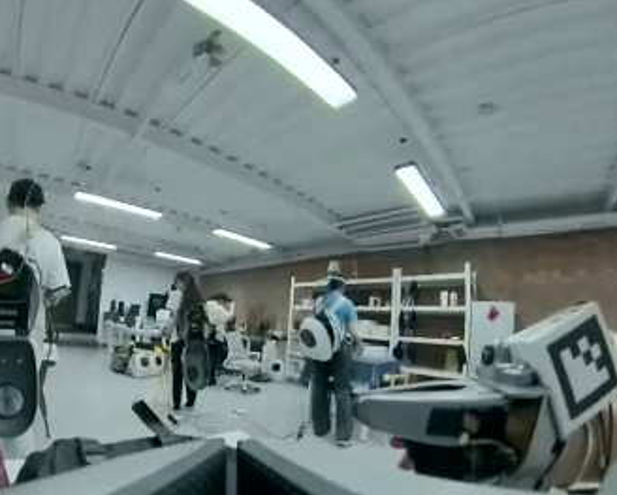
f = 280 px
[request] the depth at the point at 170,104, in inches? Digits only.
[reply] 88.4
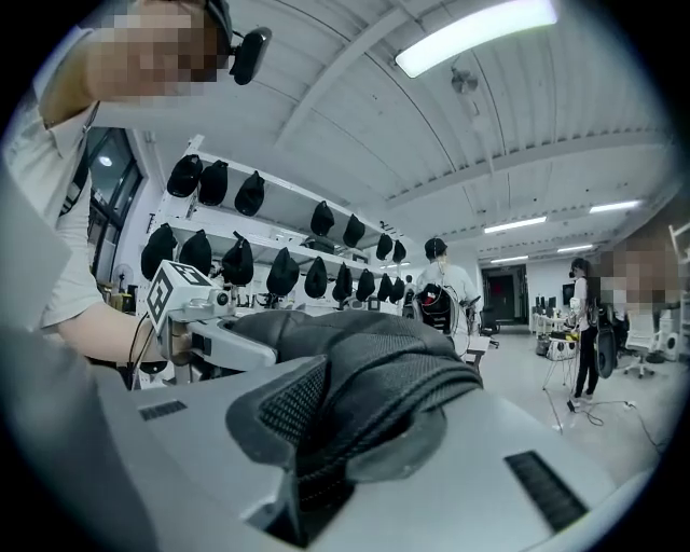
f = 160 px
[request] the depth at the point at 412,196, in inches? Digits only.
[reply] 88.9
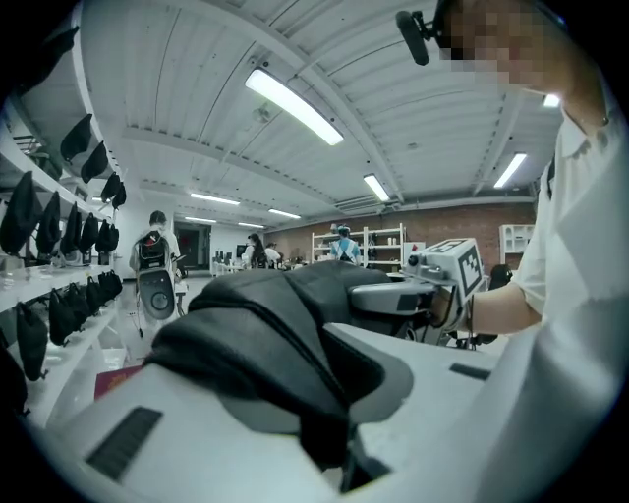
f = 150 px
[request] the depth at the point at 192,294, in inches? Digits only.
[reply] 126.3
